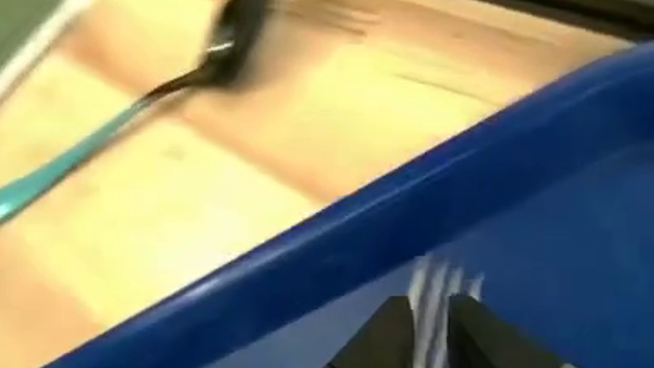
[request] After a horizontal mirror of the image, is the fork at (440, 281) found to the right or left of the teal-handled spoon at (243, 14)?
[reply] left
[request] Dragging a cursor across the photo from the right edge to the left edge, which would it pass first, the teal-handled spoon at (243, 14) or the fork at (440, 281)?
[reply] the fork
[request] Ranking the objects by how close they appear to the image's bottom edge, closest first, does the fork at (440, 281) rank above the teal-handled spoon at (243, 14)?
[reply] yes
